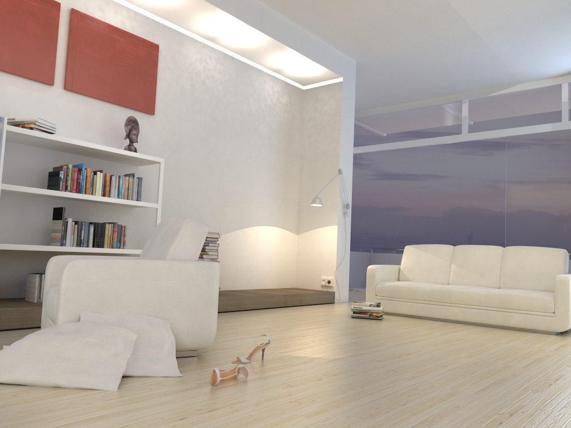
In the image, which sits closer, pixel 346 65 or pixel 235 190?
pixel 235 190

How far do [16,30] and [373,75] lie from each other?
5.27 m

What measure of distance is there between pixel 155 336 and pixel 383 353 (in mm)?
1563

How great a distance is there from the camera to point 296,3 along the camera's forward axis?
19.0ft

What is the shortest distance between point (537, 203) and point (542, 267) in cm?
284

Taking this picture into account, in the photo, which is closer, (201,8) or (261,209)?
(201,8)

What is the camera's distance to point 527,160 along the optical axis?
7.89m

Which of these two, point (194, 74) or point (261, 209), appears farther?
point (261, 209)

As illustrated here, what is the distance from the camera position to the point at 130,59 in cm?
520

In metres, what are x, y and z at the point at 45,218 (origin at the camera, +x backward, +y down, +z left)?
(-4.53, 0.04, 2.20)

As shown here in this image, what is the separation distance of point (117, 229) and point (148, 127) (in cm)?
134

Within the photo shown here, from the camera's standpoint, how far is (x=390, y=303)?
18.8ft

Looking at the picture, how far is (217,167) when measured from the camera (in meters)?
6.18

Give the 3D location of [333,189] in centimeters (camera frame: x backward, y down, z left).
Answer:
(-707, -35, -68)

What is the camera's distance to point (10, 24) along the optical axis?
4.29 m

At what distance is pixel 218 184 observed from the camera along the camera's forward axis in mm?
6186

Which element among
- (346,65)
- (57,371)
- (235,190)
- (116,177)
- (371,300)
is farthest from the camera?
(346,65)

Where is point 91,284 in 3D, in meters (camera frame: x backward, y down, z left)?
(-2.61, 0.37, 1.03)

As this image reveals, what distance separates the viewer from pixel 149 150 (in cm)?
541

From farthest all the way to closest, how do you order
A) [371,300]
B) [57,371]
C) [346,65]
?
[346,65]
[371,300]
[57,371]

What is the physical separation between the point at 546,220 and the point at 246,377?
666 centimetres

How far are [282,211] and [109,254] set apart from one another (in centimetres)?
279

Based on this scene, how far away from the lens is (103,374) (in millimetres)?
2289
